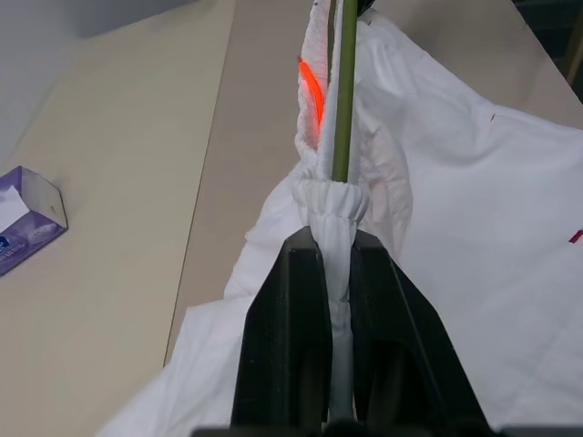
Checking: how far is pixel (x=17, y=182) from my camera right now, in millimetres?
about 415 mm
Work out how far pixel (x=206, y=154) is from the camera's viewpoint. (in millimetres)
about 427 mm
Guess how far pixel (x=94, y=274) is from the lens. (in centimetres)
about 37.9 cm
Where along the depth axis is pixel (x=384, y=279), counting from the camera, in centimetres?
about 6.9 cm
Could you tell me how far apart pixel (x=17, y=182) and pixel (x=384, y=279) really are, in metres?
about 0.487 m
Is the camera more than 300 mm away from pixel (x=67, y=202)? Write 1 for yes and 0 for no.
1
